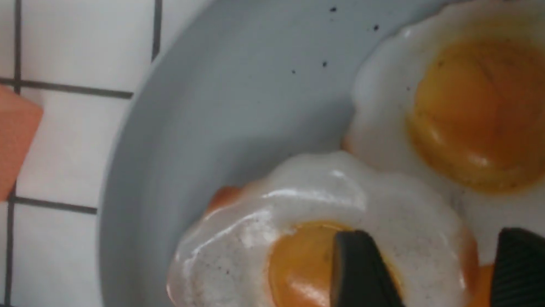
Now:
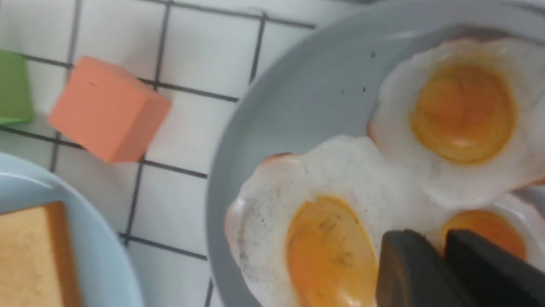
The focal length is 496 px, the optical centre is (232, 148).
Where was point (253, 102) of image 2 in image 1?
[154, 103]
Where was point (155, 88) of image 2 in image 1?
[17, 89]
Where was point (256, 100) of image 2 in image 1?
[159, 98]
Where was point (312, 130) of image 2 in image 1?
[250, 134]
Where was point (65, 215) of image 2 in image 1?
out of view
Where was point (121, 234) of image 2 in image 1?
out of view
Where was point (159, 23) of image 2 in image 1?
out of view
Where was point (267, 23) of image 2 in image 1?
out of view
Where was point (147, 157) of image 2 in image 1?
[19, 192]
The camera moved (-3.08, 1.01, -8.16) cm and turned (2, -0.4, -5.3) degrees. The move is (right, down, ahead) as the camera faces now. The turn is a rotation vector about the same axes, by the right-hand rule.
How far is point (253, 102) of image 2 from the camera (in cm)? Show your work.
Match in image 1: (154, 103)
Lens distortion: small
Without the rotation = (154, 103) rotated by (-2, 0.4, 5.3) degrees = (161, 114)
Disparity in x = 161 - 253 = -92 px
Pixels from centre = 161 - 232 = -71 px
Depth = (focal length × move right - pixels from centre × move ahead) / disparity = (496 × (-3.08) - (-71) × (-8.16)) / (-92) = (-1527.68 - 579.36) / (-92) = -2107.04 / (-92) = 22.9 cm
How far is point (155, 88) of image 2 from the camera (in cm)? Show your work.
Match in image 1: (17, 89)
Lens distortion: small
Without the rotation = (17, 89) rotated by (-2, 0.4, 5.3) degrees = (28, 87)
Disparity in x = 28 - 155 = -127 px
Pixels from centre = 28 - 232 = -204 px
Depth = (focal length × move right - pixels from centre × move ahead) / disparity = (496 × (-3.08) - (-204) × (-8.16)) / (-127) = (-1527.68 - 1664.64) / (-127) = -3192.32 / (-127) = 25.1 cm
